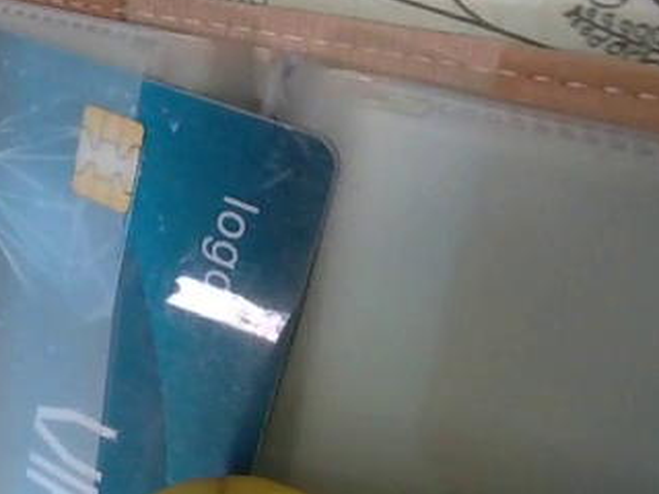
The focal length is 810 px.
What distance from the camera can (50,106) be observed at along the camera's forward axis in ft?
0.316

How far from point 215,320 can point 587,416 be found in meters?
0.040

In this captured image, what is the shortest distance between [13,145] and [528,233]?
0.209 ft

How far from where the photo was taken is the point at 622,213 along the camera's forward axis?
3.11 inches

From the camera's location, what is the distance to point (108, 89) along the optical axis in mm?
93

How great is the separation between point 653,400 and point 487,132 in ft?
0.098

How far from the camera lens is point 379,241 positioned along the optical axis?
87 mm

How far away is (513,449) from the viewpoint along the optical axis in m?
0.087

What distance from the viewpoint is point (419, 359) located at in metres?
0.089

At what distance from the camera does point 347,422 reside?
0.093m

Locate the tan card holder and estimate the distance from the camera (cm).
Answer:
(620, 338), 8.1 cm

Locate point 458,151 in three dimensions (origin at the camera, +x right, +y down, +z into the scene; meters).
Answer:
(0.013, -0.010, 0.083)

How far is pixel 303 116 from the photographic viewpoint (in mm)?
87

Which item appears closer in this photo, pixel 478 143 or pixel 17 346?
pixel 478 143

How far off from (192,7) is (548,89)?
40mm

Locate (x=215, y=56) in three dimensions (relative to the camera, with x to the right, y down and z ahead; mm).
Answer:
(-13, -21, 89)

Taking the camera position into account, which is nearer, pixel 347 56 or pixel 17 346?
pixel 347 56
